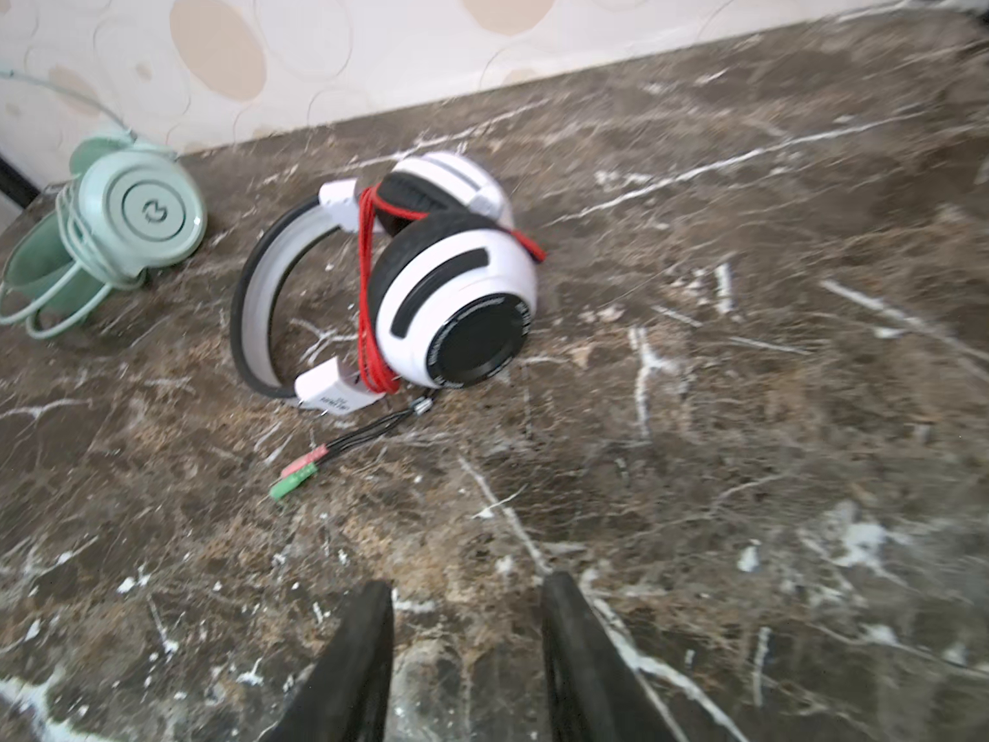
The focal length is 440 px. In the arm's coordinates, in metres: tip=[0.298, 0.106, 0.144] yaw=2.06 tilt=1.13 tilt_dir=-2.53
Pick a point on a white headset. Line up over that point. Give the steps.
White headset: pixel (450, 290)
Spot straight below the gripper: (541, 648)
Offset right in the image ≈ -0.019 m
Offset up in the image ≈ 0.134 m
Image right, in the arm's axes = (cos(yaw), sin(yaw)) = (cos(2.06), sin(2.06)) = (-0.470, 0.883)
Image up, in the arm's axes = (-sin(yaw), cos(yaw)) = (-0.883, -0.470)
Move = offset right × image right + offset up × image up = -0.019 × (-0.470, 0.883) + 0.134 × (-0.883, -0.470) = (-0.109, -0.080) m
Goal = tip + move = (0.298, 0.106) + (-0.109, -0.080) = (0.189, 0.026) m
Distance to move = √((-0.109)² + (-0.080)²) = 0.135 m
Already lined up (within 0.02 m)? 0.135 ≥ 0.02, so no
